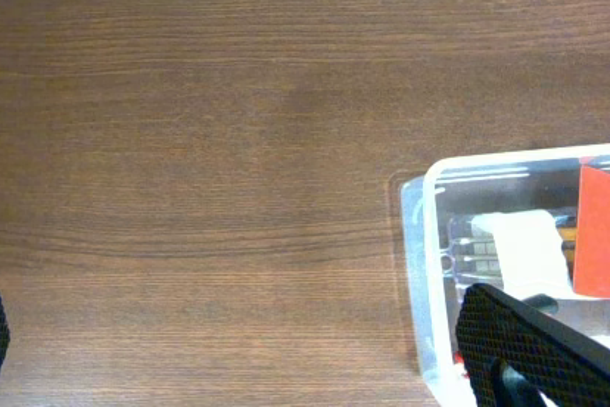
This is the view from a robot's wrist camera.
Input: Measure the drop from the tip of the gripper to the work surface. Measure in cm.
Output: 31.4 cm
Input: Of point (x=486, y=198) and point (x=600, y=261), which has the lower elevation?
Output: point (x=486, y=198)
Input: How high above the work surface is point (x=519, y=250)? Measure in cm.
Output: 3.6 cm
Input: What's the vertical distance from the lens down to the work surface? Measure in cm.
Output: 41.3 cm
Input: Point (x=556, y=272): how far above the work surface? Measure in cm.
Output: 3.6 cm
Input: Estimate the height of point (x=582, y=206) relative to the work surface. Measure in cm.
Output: 3.8 cm
